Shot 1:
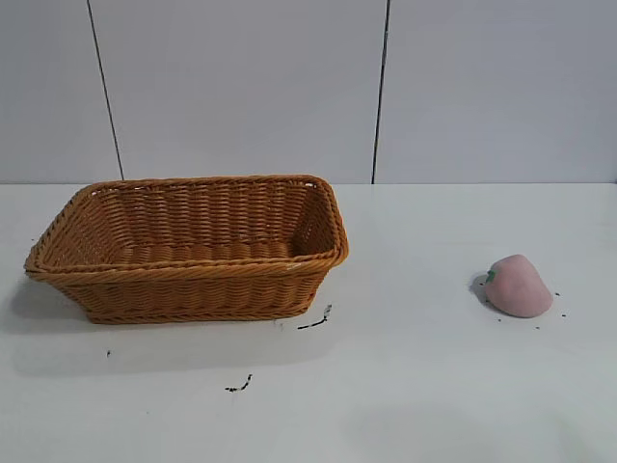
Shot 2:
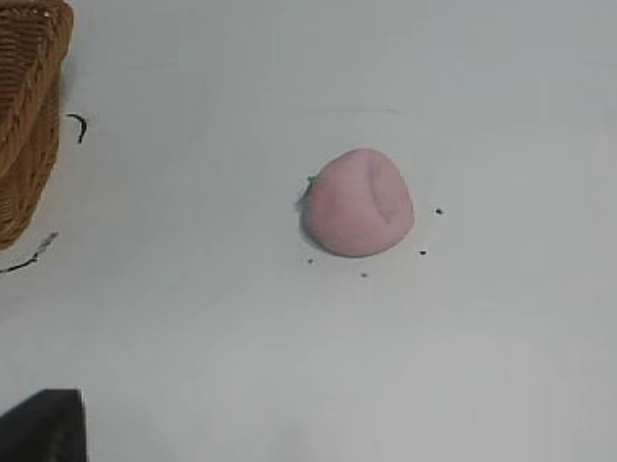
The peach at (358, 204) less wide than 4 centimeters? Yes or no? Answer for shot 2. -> No.
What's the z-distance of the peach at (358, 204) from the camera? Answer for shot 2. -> 47 centimeters.
